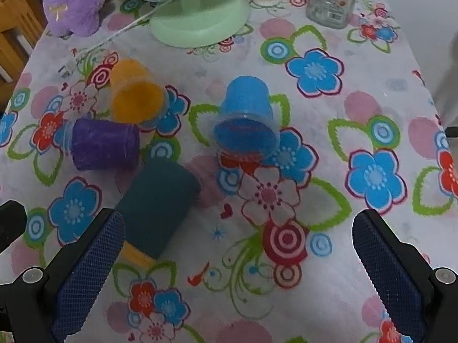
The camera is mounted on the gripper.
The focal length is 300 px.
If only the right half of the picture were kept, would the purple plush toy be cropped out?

yes

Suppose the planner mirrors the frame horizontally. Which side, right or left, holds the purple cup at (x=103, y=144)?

right

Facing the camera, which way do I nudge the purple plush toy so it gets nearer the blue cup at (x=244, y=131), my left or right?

left

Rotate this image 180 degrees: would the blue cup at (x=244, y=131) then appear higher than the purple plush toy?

yes

